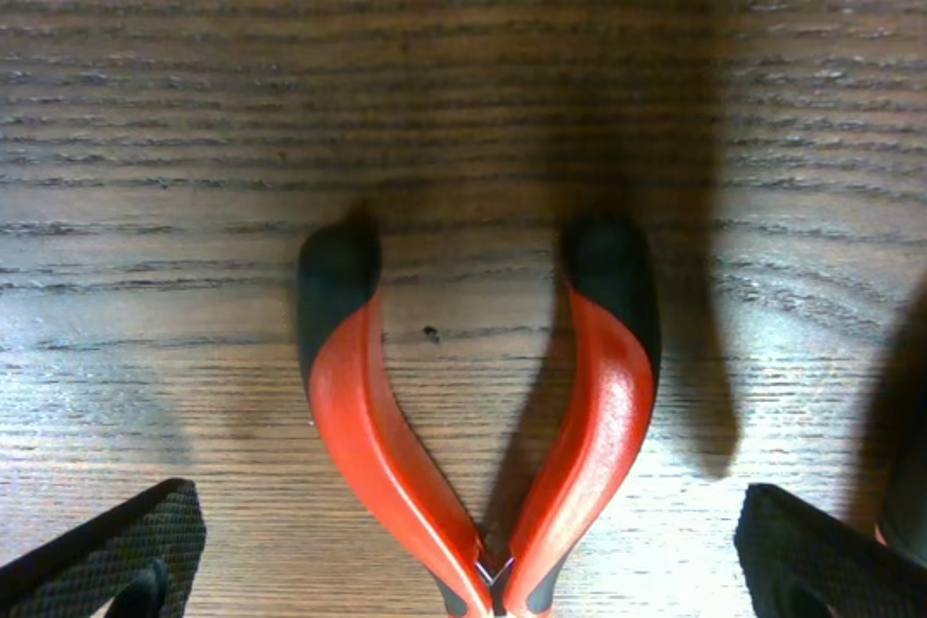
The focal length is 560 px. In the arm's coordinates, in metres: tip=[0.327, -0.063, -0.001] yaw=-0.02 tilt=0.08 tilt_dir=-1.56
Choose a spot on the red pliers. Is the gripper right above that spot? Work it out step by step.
Red pliers: pixel (395, 479)
Going straight down, the gripper lands at: (468, 470)
Offset right in the picture: about -0.011 m
Offset up in the picture: about 0.010 m
Picture right, in the arm's axes = (cos(yaw), sin(yaw)) = (cos(-0.02), sin(-0.02)) = (1.000, -0.020)
Picture up, in the arm's axes = (-sin(yaw), cos(yaw)) = (0.020, 1.000)
Move = offset right * picture right + offset up * picture up = -0.011 * (1.000, -0.020) + 0.010 * (0.020, 1.000) = (-0.011, 0.010) m
Target = tip + move = (0.327, -0.063) + (-0.011, 0.010) = (0.316, -0.053) m
Length of the move = sqrt((-0.011)^2 + 0.010^2) = 0.015 m
Lined up (within 0.02 m)? 0.015 < 0.02, so yes
